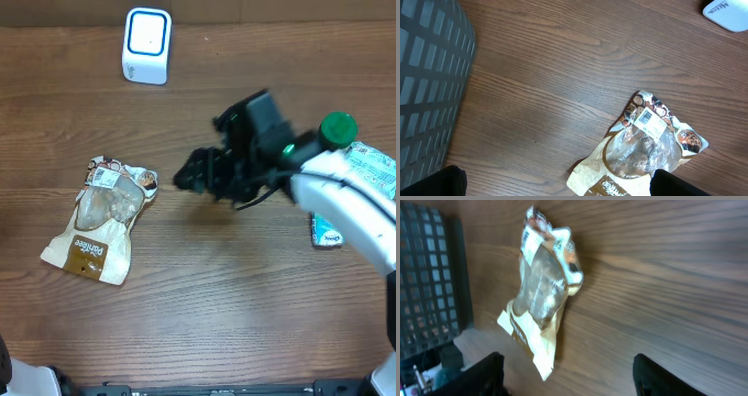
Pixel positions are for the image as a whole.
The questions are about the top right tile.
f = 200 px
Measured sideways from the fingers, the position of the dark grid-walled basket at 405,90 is 14.0 cm left.
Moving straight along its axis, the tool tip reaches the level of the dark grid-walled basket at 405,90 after 9.8 cm.
